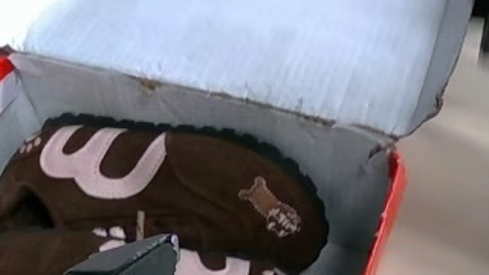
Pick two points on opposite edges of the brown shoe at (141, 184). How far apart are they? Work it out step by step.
Real size ≈ 13.5 cm
Endpoints: (7, 167), (323, 208)
Size in the image = √((323 − 7)² + (208 − 167)²) = 319 px
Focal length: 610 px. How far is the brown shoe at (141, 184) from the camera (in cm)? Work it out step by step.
Distance = focal length × real size ÷ size in the image = 610 × 13.5 ÷ 319 = 25.8 cm
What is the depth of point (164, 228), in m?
0.235
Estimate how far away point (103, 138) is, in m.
0.249
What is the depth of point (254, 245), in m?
0.240
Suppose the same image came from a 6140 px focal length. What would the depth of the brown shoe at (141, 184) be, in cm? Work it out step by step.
Distance = focal length × real size ÷ size in the image = 6140 × 13.5 ÷ 319 = 259.8 cm
